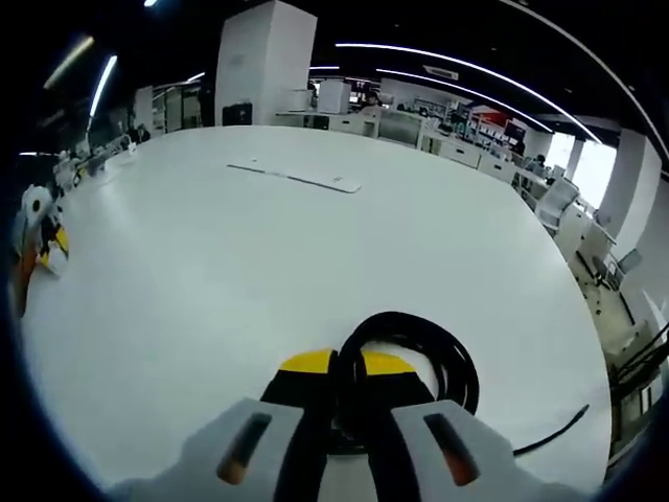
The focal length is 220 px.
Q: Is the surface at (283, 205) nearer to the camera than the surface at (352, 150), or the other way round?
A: The surface at (283, 205)
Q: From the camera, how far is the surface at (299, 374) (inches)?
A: 3.4 inches
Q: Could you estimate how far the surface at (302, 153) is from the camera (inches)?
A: 19.7 inches
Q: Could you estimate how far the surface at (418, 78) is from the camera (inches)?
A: 169.4 inches
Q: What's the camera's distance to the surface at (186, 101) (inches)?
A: 144.3 inches
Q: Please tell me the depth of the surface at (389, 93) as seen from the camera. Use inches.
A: 189.3 inches
